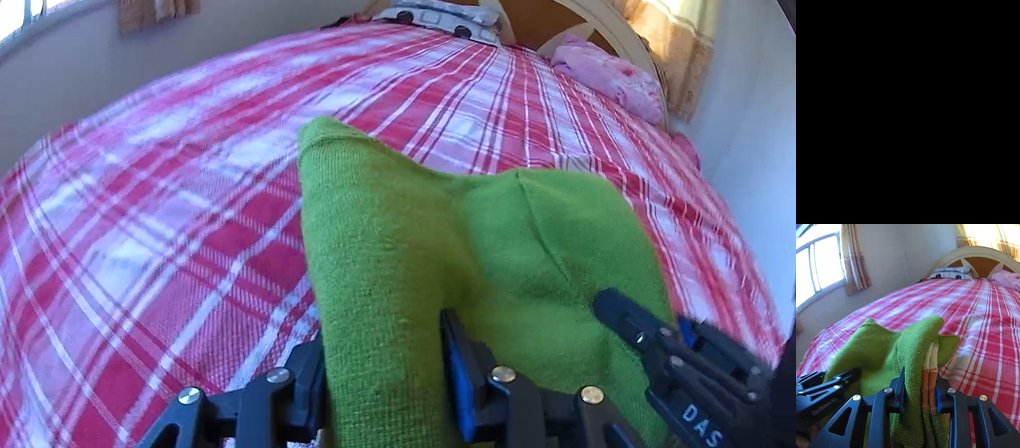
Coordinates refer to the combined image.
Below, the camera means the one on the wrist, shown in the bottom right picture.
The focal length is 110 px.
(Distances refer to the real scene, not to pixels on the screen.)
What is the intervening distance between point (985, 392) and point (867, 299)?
1663 mm

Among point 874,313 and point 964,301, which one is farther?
point 874,313

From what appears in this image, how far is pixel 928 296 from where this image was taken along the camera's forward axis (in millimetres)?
548

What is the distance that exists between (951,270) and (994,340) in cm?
133.2

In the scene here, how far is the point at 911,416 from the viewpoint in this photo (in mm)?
71

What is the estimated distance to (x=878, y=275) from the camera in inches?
57.06

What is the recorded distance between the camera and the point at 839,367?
0.480 ft

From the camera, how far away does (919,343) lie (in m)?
0.107

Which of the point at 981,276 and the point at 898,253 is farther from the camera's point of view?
the point at 898,253

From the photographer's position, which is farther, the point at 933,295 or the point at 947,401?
the point at 933,295

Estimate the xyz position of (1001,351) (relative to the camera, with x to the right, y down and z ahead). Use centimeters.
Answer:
(19.0, 2.9, 15.1)

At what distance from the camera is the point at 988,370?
0.133 metres

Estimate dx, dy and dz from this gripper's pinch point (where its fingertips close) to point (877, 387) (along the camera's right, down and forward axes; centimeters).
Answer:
(-6.1, 3.0, 1.2)

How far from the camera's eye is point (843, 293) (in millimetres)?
1197

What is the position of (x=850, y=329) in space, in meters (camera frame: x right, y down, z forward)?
(-0.254, -0.032, 0.415)

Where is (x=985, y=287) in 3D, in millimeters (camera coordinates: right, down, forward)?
(615, -417, 627)

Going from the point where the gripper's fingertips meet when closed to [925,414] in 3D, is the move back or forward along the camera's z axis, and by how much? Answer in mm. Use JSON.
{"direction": "back", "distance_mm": 55}

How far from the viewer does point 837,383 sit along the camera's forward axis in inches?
4.19

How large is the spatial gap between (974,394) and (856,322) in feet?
1.710

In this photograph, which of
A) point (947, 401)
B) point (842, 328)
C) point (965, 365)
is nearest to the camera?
point (947, 401)

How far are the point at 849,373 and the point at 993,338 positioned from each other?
0.297 metres

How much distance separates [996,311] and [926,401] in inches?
15.81

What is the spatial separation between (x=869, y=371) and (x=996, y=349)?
0.251m

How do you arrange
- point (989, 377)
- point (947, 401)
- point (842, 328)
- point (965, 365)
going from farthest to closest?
point (842, 328) → point (965, 365) → point (989, 377) → point (947, 401)

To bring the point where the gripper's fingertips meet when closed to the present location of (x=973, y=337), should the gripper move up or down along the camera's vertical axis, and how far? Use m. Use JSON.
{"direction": "up", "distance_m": 0.042}

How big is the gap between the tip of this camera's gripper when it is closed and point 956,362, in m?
0.084

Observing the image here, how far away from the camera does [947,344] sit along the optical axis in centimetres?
14.3
